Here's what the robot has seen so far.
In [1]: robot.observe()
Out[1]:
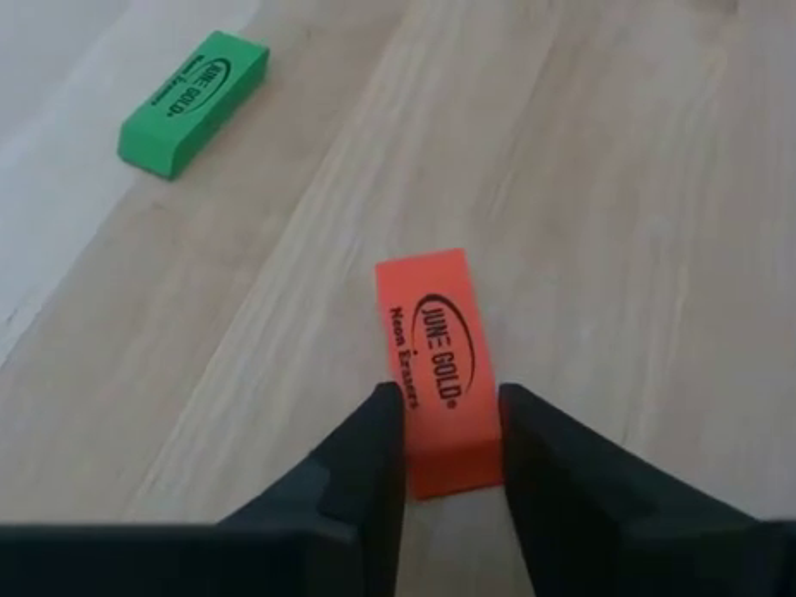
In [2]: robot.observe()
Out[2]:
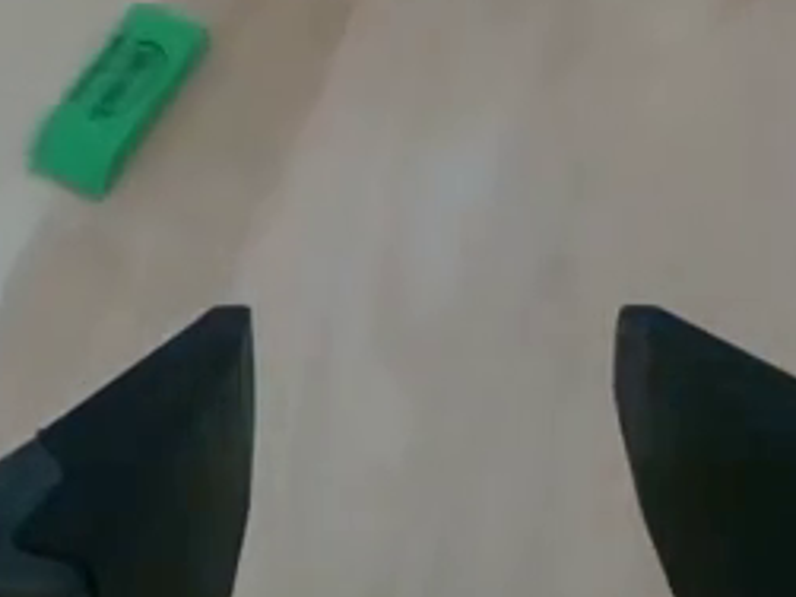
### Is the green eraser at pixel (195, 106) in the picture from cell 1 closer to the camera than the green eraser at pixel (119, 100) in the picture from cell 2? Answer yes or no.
Yes

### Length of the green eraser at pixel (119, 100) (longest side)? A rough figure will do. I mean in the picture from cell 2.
50mm

